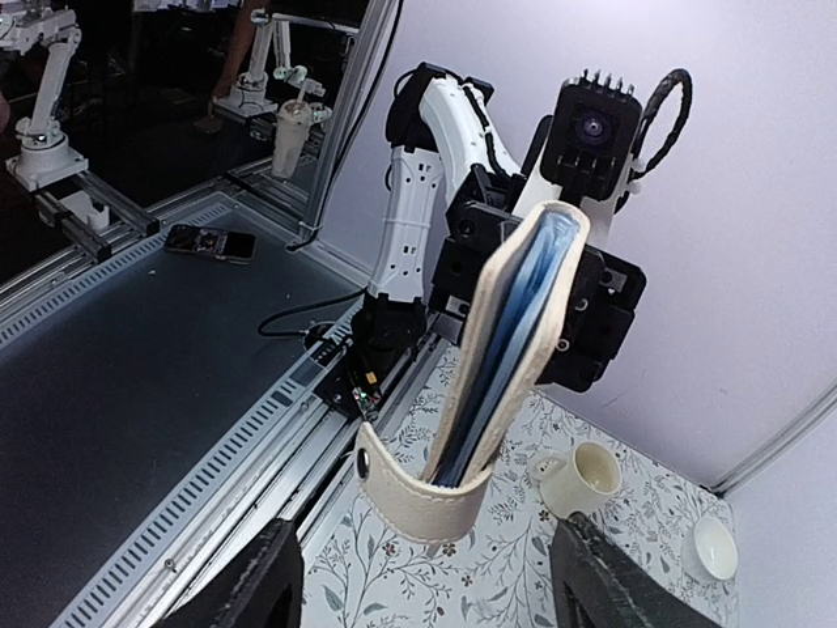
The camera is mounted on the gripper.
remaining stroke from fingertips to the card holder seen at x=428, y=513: 0.3 in
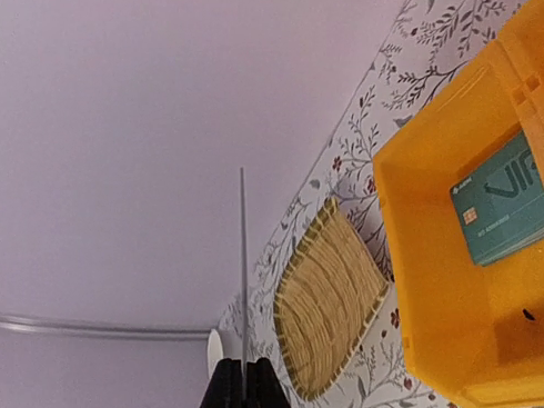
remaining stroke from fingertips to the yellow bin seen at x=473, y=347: 2.5 in
